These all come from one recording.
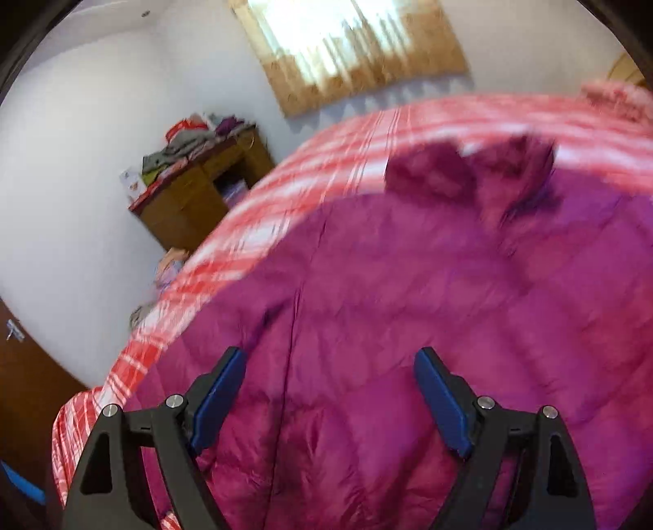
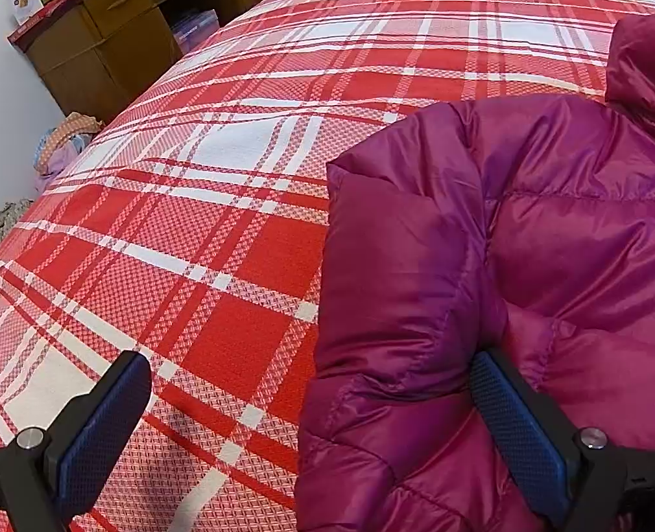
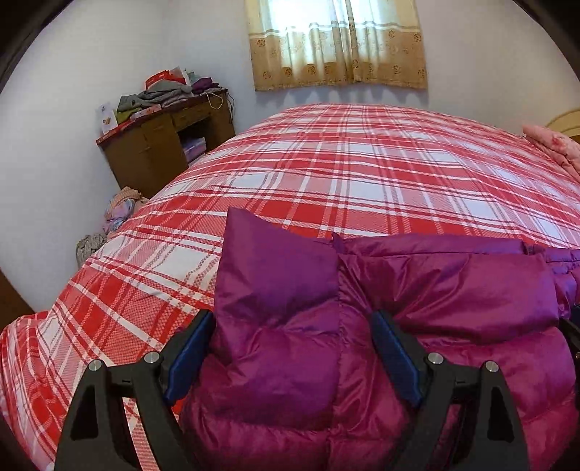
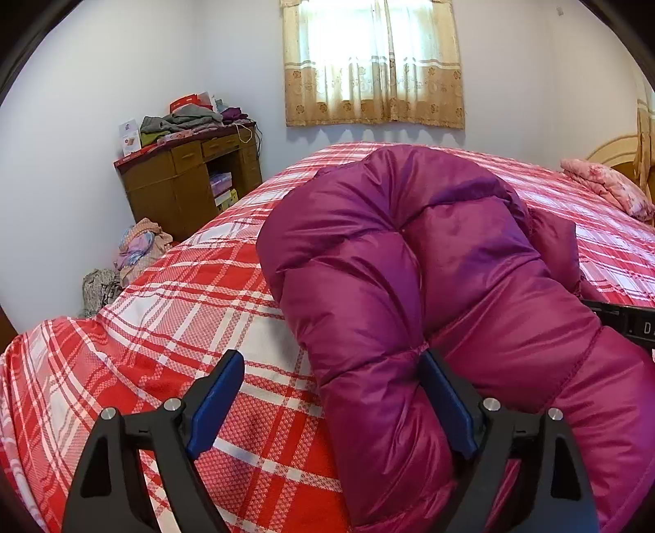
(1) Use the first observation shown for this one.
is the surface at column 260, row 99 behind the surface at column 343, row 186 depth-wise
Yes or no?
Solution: Yes.
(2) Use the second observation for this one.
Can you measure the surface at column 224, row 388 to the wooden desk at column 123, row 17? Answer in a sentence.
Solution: The vector from the surface at column 224, row 388 to the wooden desk at column 123, row 17 has a length of 1.45 metres.
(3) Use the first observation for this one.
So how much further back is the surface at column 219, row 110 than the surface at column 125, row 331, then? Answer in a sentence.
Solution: The depth gap between the surface at column 125, row 331 and the farther surface at column 219, row 110 is 0.46 metres.
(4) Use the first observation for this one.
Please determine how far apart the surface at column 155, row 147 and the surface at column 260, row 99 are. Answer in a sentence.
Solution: Measured in 3D, the distance from the surface at column 155, row 147 to the surface at column 260, row 99 is 0.98 metres.
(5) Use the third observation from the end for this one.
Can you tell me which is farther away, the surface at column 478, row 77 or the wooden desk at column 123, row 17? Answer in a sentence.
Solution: Seen from the camera, of the surface at column 478, row 77 and the wooden desk at column 123, row 17 the further one is the wooden desk at column 123, row 17.
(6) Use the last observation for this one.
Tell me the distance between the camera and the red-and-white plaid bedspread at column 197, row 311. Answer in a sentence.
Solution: The depth of the red-and-white plaid bedspread at column 197, row 311 is 0.20 metres.
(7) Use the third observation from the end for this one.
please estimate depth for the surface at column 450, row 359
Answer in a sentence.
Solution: The camera sees the surface at column 450, row 359 at a depth of 0.09 metres.
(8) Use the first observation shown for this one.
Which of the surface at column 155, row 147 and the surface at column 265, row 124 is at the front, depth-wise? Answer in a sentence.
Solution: Out of the surface at column 155, row 147 and the surface at column 265, row 124, closest to the camera is the surface at column 155, row 147.
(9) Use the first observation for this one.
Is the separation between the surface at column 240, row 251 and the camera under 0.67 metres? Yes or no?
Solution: Yes.
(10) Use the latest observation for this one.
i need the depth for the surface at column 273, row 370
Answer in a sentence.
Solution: In camera coordinates, the surface at column 273, row 370 has a depth of 0.15 metres.
